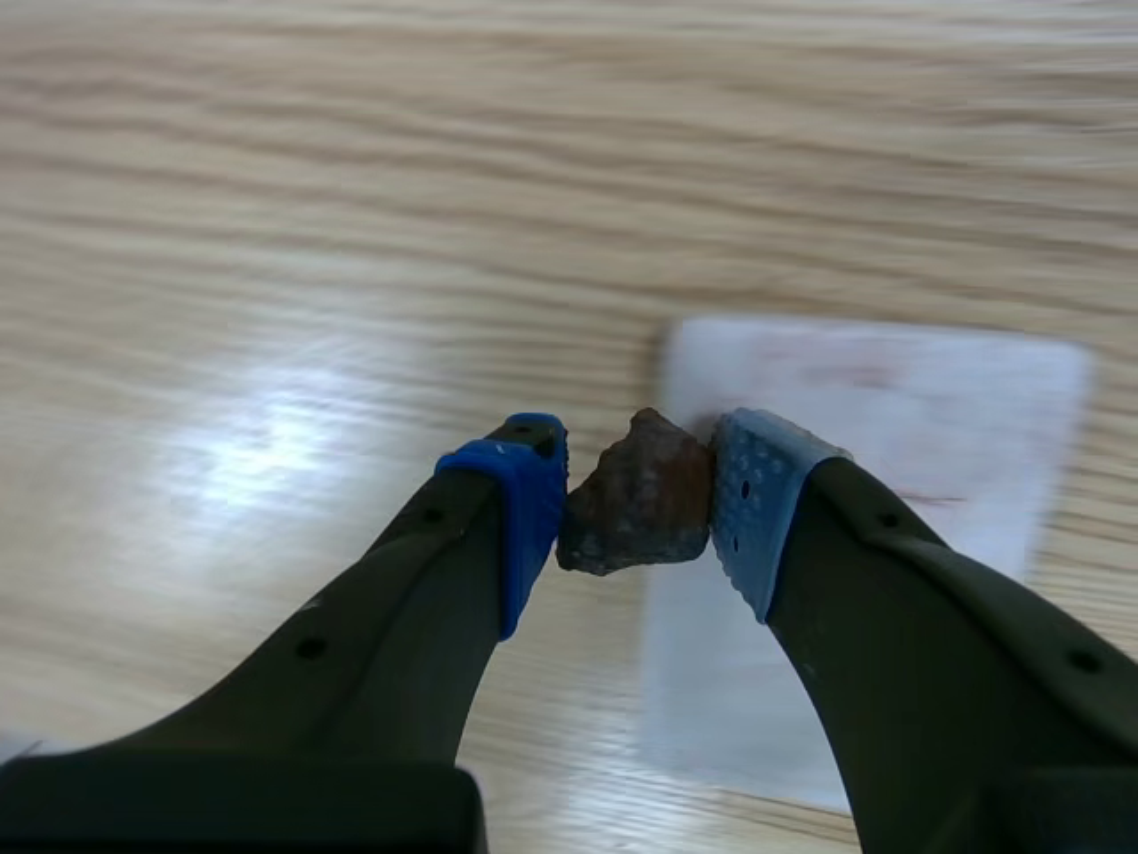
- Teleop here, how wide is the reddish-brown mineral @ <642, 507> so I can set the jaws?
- 2.5 centimeters.
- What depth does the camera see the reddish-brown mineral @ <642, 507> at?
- 12.8 centimeters.
